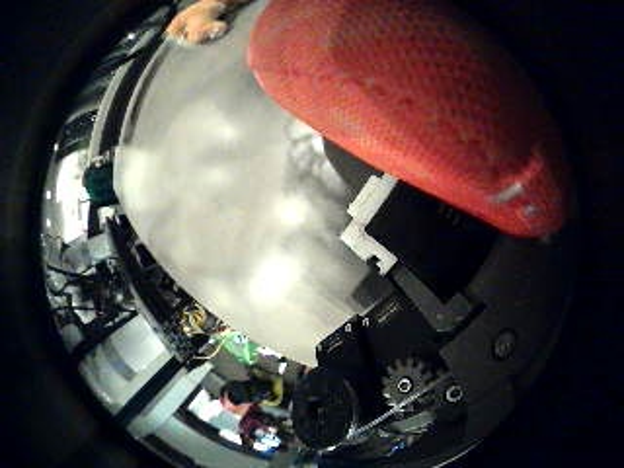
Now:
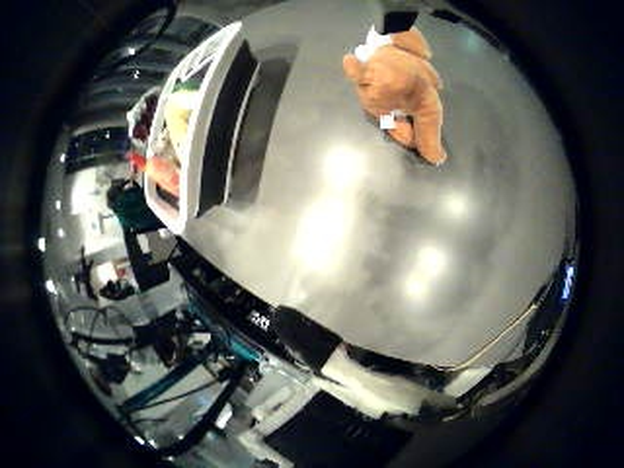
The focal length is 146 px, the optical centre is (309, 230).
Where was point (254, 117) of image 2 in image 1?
out of view
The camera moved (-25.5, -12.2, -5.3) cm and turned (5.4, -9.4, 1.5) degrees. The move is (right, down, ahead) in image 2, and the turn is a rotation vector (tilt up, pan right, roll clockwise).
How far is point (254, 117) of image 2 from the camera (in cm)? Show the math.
Same point in image 1: out of view, so can't triangulate
Depth ≈ 22.4 cm
